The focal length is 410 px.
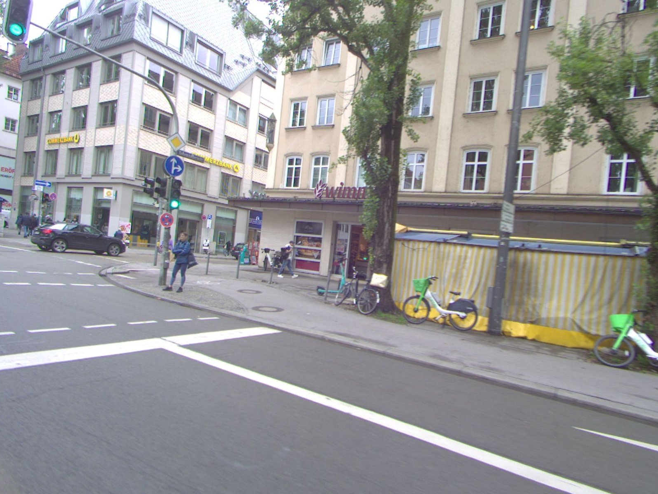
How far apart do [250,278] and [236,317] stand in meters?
8.48

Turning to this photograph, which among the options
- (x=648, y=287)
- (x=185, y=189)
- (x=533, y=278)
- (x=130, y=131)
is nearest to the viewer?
(x=648, y=287)

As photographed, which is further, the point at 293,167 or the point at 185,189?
the point at 185,189

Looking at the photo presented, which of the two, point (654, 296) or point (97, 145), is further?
point (97, 145)

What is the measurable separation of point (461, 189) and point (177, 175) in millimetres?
11043

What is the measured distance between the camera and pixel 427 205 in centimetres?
1606

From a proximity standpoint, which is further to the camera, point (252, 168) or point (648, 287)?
point (252, 168)

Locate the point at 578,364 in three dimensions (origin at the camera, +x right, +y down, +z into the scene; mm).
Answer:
(4517, 2036, 7080)

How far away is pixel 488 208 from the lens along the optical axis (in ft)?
48.2

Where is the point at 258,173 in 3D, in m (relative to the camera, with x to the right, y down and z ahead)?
(-7.26, -7.20, 42.41)

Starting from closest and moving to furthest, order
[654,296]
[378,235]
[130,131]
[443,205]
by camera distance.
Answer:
1. [654,296]
2. [378,235]
3. [443,205]
4. [130,131]

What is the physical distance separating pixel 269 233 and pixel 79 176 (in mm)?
21690

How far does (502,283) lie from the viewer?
908 cm

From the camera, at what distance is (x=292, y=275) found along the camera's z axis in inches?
752

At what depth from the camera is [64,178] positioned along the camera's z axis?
3569cm

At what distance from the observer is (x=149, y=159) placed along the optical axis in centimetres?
3636

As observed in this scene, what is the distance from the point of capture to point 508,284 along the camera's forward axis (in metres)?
9.59

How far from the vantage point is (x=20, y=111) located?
1628 inches

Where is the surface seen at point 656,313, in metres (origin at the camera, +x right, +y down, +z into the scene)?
(6.31, 1.22, 7.48)

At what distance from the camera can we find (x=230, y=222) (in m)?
40.8

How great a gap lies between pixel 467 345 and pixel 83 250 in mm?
20327

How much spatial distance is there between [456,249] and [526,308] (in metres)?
2.22

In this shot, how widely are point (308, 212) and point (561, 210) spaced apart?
11.8 m
